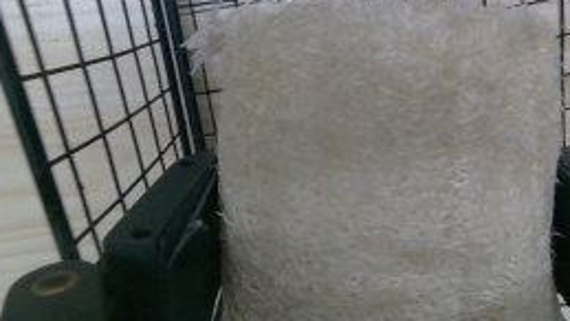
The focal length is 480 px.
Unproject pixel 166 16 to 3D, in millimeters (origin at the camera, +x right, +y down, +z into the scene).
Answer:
(-34, -42, 144)

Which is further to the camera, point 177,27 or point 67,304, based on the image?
point 177,27

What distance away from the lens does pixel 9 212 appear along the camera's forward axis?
0.169m

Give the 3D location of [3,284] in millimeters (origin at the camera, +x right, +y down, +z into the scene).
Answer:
(-97, 43, 178)

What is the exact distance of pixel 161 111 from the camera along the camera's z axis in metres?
0.157

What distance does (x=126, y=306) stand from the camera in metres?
0.069

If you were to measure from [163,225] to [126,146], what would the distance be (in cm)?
9.6

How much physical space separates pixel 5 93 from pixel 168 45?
0.079m

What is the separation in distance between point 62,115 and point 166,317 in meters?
0.109

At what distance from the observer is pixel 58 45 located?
15.1cm

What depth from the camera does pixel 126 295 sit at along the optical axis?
6.9cm

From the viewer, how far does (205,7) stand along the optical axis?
146 mm

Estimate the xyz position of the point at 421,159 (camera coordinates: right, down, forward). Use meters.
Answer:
(0.020, 0.000, 0.069)

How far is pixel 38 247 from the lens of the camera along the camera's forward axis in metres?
0.173

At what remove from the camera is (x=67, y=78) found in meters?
0.154

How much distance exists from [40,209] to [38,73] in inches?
4.21

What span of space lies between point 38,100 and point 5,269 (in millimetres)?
63

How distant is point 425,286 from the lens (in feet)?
0.229
